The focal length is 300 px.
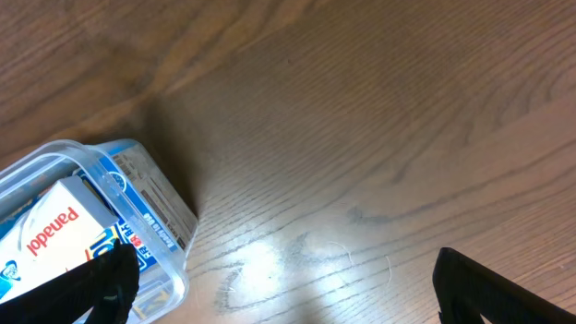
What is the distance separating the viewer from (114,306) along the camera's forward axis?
0.276ft

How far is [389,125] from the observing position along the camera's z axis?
0.283 meters

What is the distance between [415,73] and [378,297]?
0.237 meters

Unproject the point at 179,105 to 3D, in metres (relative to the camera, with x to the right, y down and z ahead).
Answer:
(-0.097, -0.051, 0.267)

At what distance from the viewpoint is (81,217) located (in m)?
0.226

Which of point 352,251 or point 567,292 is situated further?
point 567,292

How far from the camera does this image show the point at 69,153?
174 mm

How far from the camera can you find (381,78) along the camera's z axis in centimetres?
27.3

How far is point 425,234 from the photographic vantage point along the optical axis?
0.313 metres

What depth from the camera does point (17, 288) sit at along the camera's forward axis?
230mm

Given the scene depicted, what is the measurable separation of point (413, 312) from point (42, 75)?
0.437 m

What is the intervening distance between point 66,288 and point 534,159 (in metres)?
0.379

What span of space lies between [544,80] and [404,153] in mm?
146

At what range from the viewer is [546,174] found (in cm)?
30.4

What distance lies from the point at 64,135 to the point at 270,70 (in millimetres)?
195

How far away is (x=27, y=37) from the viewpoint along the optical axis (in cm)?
24.7

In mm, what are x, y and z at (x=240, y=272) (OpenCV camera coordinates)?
(-49, 115, 311)

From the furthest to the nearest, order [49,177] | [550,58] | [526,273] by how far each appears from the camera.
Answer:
1. [526,273]
2. [550,58]
3. [49,177]

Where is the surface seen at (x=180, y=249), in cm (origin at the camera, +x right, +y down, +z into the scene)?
(-8.0, 6.5, 22.1)

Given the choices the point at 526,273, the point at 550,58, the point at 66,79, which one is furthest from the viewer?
the point at 526,273

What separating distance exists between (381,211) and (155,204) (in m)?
0.212

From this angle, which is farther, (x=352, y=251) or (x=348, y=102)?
(x=352, y=251)

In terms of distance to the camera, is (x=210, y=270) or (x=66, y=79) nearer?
(x=66, y=79)
